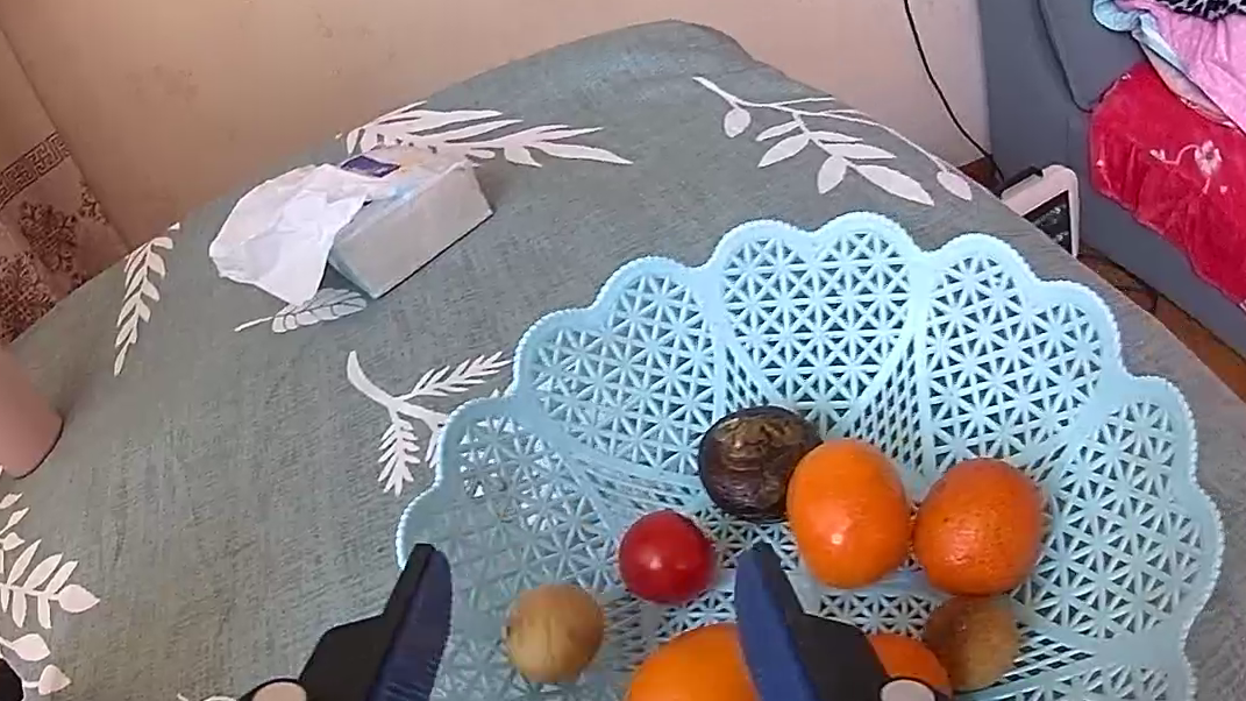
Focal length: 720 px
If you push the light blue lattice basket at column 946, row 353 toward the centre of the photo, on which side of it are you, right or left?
right
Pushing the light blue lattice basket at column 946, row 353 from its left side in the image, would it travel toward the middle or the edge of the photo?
the edge
